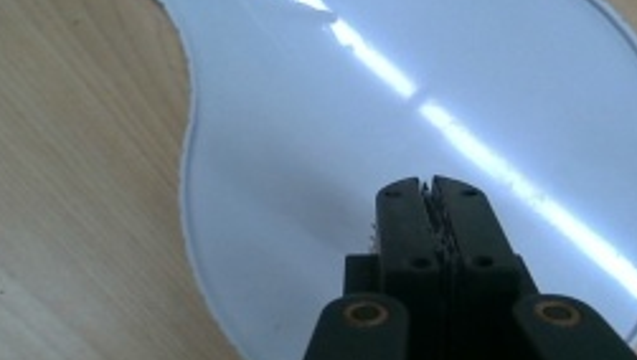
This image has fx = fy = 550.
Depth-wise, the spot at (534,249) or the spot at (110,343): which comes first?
the spot at (534,249)

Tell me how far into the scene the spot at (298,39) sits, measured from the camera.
approximately 189 mm

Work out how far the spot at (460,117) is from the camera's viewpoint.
approximately 183 mm

